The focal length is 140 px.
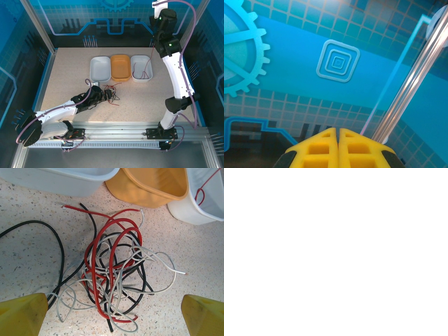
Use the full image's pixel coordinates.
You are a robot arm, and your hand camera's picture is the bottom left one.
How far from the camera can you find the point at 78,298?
0.602 feet

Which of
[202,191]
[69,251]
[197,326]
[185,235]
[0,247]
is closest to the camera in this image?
[197,326]

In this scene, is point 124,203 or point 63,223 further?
point 124,203

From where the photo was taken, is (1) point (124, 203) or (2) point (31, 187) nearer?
(2) point (31, 187)

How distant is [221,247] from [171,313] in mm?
310

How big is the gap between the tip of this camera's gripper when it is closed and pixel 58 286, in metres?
0.10

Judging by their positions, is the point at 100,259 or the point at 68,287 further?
the point at 100,259

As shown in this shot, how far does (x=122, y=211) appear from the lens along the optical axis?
0.810 ft

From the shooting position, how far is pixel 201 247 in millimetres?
366

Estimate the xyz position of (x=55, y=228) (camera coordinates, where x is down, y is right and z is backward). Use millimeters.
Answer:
(-32, -77, -186)

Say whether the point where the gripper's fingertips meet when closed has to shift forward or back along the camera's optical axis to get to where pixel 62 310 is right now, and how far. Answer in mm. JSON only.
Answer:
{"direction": "forward", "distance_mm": 77}

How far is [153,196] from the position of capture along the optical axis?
22.1 cm

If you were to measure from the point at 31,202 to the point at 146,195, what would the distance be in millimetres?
168

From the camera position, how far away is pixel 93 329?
0.605ft

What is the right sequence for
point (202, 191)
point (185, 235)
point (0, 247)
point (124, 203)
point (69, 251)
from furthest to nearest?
point (202, 191)
point (185, 235)
point (124, 203)
point (69, 251)
point (0, 247)

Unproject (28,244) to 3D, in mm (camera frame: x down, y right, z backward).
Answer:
(-9, -103, -165)

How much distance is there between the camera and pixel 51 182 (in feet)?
0.51

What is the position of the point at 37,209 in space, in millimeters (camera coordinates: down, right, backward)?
(-56, -98, -178)

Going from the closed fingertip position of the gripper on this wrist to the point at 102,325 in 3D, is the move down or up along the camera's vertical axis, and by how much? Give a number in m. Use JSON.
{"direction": "down", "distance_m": 0.070}

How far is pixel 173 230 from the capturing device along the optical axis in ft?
1.04

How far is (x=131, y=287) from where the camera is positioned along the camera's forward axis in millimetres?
222

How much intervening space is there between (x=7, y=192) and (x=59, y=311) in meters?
0.16

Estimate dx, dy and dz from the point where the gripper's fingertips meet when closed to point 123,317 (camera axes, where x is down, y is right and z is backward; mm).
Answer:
(68, 17, -117)

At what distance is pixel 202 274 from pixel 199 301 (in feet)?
1.07

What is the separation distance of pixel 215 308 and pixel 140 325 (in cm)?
17.9

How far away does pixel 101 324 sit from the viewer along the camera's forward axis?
0.19 meters

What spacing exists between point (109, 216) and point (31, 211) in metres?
0.12
